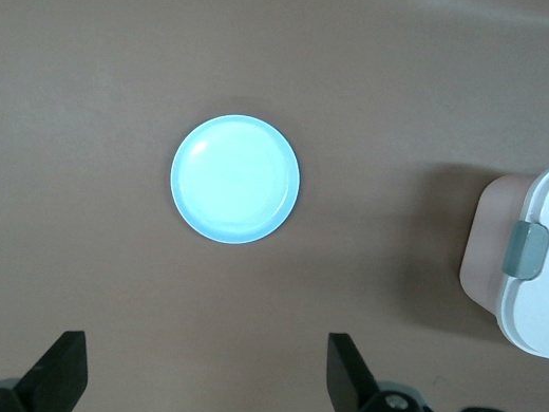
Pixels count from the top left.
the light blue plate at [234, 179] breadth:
18.7 centimetres
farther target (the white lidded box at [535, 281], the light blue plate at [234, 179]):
the light blue plate
